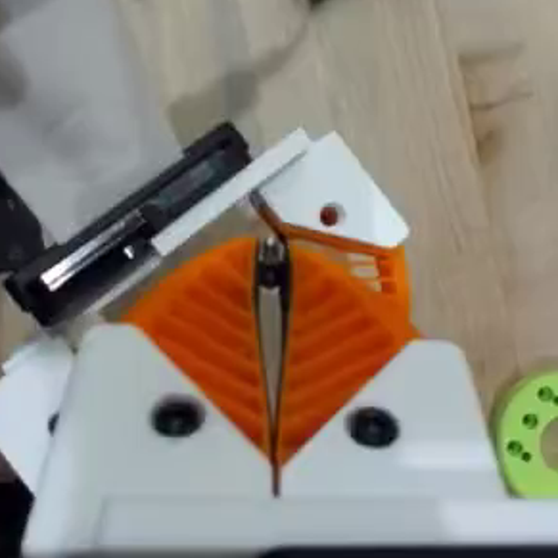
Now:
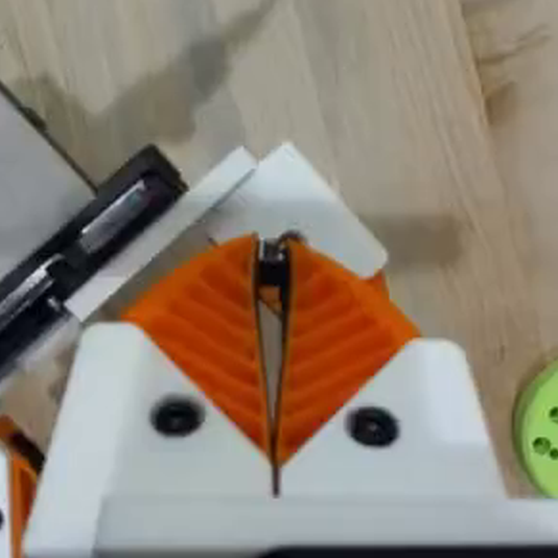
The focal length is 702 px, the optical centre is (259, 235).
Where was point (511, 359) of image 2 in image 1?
[490, 370]
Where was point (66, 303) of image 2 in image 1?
[151, 242]
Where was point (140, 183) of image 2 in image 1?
[217, 150]
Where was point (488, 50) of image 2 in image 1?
[479, 99]
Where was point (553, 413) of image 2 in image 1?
[525, 419]
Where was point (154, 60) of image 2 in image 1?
[192, 83]
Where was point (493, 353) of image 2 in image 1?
[474, 364]
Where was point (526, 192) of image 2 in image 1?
[508, 223]
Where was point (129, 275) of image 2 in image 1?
[204, 222]
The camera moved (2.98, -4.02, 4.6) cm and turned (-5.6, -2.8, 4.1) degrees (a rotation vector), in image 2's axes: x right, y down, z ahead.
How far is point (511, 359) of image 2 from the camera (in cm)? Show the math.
Same point in image 1: (490, 370)
Lens distortion: small
Without the rotation = (490, 370) rotated by (5.6, 2.8, -4.1) degrees = (532, 284)
Disparity in y = 284 − 359 = -75 px
Pixels from centre = 284 − 235 = 49 px
Depth = (focal length × move down − pixels from centre × move ahead) ÷ disparity = (702 × (-4.02) − 49 × 4.6) ÷ (-75) = (-2822.04 − 225.4) ÷ (-75) = -3047.44 ÷ (-75) = 40.6 cm
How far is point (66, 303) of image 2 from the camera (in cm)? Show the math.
Same point in image 1: (151, 242)
Lens distortion: small
Without the rotation = (151, 242) rotated by (5.6, 2.8, -4.1) degrees = (184, 180)
Disparity in y = 180 − 303 = -123 px
Pixels from centre = 180 − 235 = -55 px
Depth = (focal length × move down − pixels from centre × move ahead) ÷ disparity = (702 × (-4.02) − (-55) × 4.6) ÷ (-123) = (-2822.04 − (-253)) ÷ (-123) = -2569.04 ÷ (-123) = 20.9 cm
